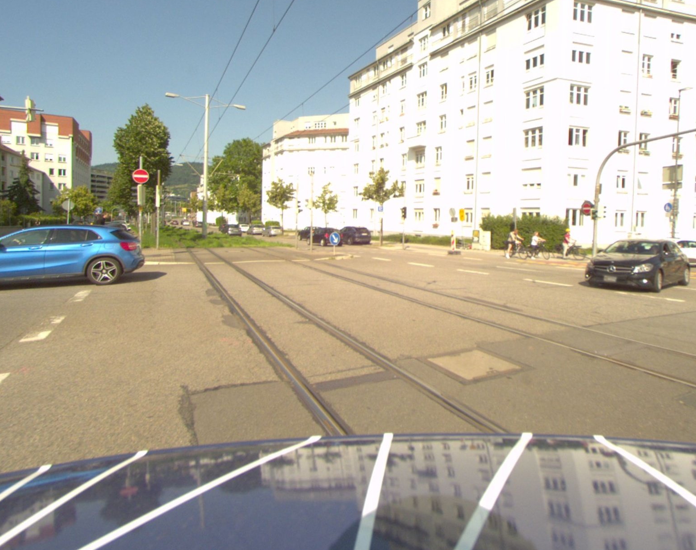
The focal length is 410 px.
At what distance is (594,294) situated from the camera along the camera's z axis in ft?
34.4

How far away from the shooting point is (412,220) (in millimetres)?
43142

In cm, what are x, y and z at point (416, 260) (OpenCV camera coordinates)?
(369, -79, 2095)

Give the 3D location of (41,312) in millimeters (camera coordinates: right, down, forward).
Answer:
(-5621, 643, 8409)

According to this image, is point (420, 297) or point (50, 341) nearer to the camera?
point (50, 341)

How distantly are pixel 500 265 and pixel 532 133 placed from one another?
13.8 m

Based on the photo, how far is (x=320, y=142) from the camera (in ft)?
231

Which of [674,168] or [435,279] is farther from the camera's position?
[674,168]

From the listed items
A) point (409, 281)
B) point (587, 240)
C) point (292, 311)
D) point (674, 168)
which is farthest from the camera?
point (587, 240)

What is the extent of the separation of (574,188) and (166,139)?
29177 mm

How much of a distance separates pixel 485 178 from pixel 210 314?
28.2 meters

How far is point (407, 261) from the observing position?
18349 mm

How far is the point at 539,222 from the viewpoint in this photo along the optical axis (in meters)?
25.6

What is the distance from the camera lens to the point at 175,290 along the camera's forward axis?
1018 cm

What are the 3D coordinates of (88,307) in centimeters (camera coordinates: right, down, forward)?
(-505, 59, 882)

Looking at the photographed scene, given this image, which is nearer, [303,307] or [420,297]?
[303,307]

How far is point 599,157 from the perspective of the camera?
25905mm

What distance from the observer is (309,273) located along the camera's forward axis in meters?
13.7

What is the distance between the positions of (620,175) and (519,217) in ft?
24.8

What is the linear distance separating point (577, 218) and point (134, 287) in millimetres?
26561

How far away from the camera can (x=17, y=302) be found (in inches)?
371

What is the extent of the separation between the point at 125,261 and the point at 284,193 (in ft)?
134

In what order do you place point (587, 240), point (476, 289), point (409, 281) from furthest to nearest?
1. point (587, 240)
2. point (409, 281)
3. point (476, 289)
